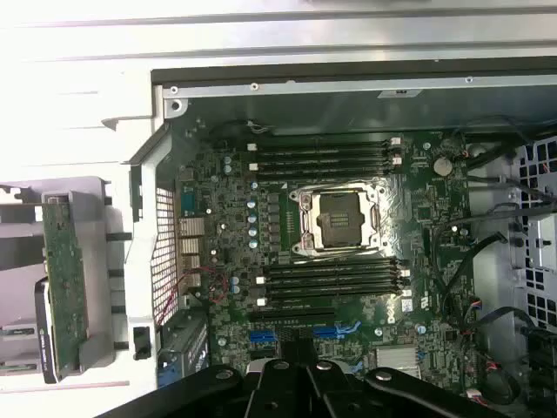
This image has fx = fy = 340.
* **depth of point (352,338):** 0.362 meters
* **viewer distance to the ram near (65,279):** 0.315 meters
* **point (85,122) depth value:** 0.378 meters
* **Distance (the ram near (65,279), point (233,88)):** 0.242 meters
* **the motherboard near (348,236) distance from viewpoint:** 0.361 meters
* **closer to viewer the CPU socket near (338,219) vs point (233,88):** point (233,88)
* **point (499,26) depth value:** 0.386 meters
